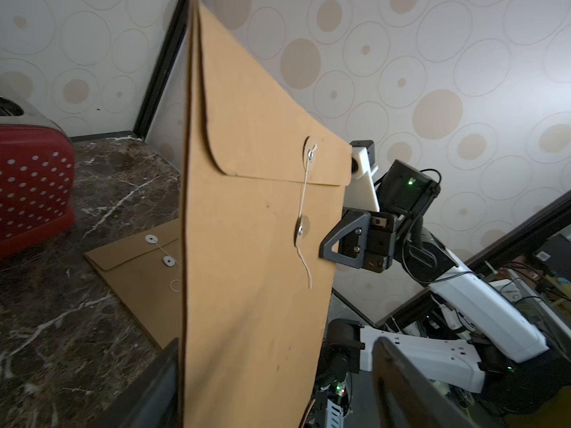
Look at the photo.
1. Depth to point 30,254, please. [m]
Close to 0.36 meters.
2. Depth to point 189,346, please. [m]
Close to 0.08 meters.
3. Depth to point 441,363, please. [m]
Close to 0.42 meters.
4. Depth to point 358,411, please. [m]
Close to 0.54 meters.
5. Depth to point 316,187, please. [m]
Close to 0.19 meters.
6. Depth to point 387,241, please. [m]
Close to 0.30 meters.
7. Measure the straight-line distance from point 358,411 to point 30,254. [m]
Estimated: 0.69 meters.
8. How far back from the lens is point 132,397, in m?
About 0.07 meters.
